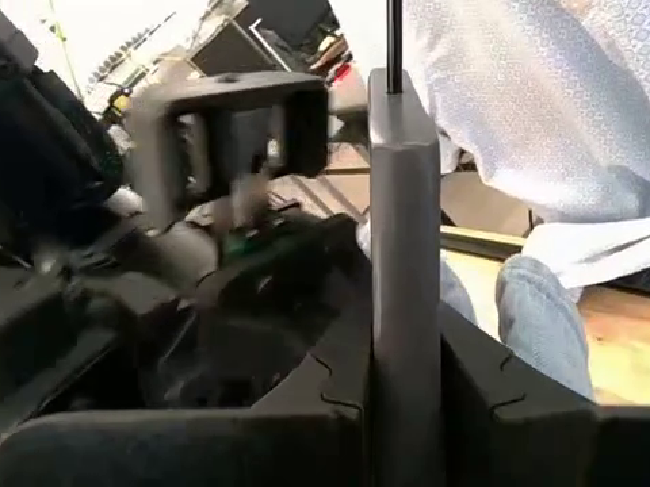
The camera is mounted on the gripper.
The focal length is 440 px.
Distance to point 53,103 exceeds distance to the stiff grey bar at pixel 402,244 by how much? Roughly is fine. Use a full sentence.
Seen from the camera, point 53,103 lies further off than the stiff grey bar at pixel 402,244 by about 3 in.

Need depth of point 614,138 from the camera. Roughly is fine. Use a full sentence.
Point 614,138 lies at roughly 14 in from the camera.

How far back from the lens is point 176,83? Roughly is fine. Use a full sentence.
The scene depth at point 176,83 is 5 in.

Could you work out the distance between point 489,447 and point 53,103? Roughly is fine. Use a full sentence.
The estimated distance from point 53,103 to point 489,447 is 7 in.

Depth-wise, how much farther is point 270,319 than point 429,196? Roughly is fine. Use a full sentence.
Compared with point 429,196, point 270,319 is farther from the lens by 2 in.

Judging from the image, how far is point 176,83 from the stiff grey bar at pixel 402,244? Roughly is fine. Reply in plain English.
Straight-line distance, point 176,83 to the stiff grey bar at pixel 402,244: 3 in.

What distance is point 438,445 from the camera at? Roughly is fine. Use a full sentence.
Point 438,445 appears at a camera distance of 3 in.

